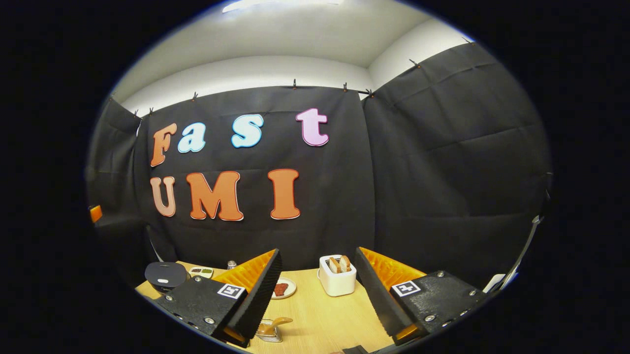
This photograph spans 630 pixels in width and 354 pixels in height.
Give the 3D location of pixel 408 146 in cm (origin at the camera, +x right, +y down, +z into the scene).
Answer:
(48.0, -20.1, 71.4)

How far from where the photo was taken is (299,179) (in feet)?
2.861

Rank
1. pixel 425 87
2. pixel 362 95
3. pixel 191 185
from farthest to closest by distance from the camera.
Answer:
pixel 362 95 > pixel 191 185 > pixel 425 87

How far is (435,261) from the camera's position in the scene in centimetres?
48.5

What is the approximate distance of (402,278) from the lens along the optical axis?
80 millimetres

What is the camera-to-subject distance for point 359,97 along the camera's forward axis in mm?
972

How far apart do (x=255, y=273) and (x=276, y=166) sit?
789 millimetres

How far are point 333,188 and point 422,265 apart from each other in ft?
2.336

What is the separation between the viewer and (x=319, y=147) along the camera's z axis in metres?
0.904

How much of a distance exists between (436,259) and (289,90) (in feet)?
4.610

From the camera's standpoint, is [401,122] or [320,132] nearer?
[401,122]

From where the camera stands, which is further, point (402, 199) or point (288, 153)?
point (288, 153)

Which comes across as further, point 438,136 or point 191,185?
point 191,185

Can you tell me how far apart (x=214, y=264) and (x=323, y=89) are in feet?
5.083

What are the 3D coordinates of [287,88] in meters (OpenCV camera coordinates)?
(-0.206, -0.706, 0.891)

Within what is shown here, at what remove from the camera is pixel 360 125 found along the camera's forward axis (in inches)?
37.49

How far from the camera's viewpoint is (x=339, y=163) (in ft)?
2.986

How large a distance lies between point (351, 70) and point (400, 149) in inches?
65.72

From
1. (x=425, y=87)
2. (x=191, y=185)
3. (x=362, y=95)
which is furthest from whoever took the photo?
(x=362, y=95)

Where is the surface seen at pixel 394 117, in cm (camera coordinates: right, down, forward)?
(45.8, -41.9, 77.9)

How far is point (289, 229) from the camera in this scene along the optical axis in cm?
83.9

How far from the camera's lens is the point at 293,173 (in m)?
0.864

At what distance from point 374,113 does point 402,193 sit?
629 millimetres
